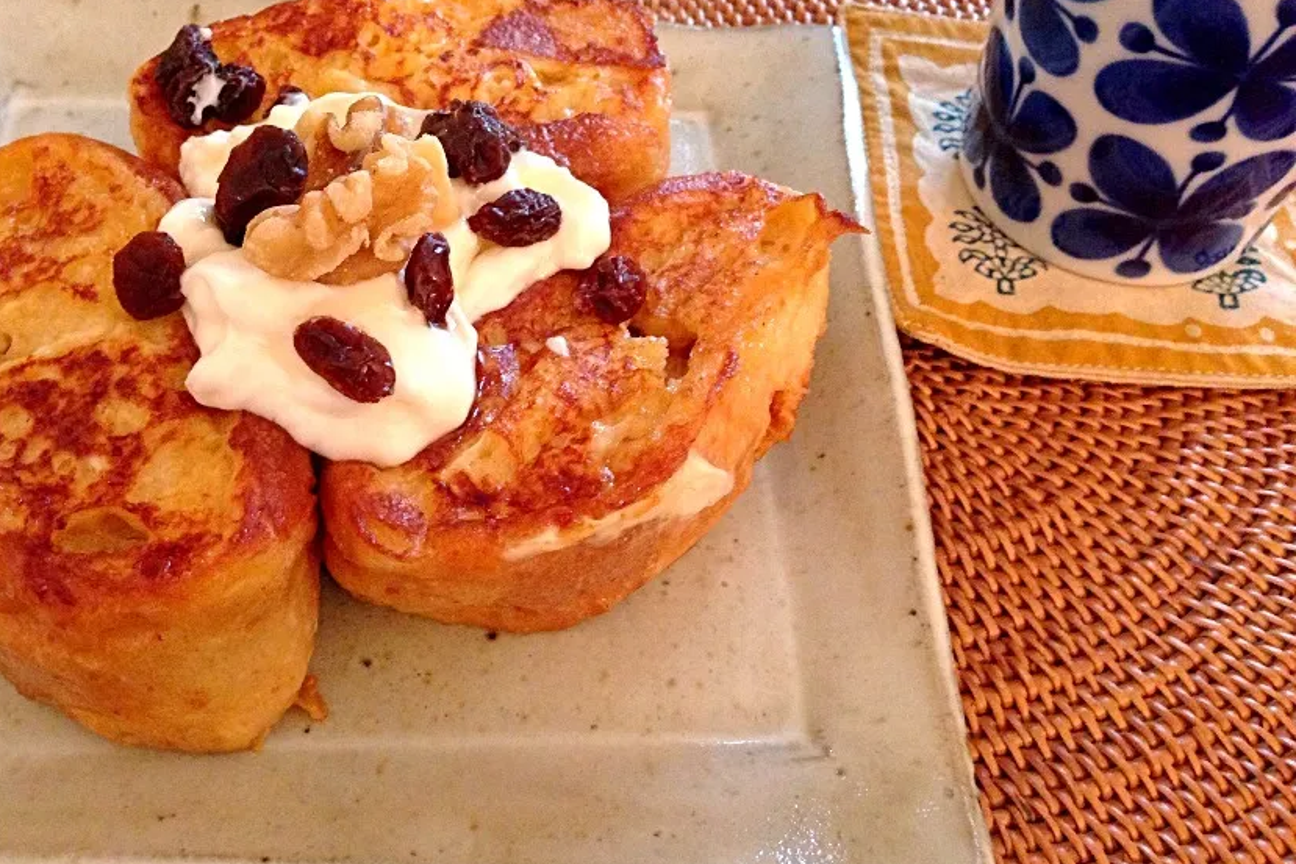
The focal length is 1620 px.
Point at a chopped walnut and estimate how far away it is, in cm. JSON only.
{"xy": [358, 217], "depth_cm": 21.4}
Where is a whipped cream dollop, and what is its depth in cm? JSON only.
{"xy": [372, 307], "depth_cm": 21.3}
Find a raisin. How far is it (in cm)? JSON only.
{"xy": [258, 178], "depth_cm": 22.3}
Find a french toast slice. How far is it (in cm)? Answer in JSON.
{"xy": [78, 463], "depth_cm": 21.2}
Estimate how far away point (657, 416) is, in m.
0.221
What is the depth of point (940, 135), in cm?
30.4
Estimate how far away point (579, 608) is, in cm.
22.6
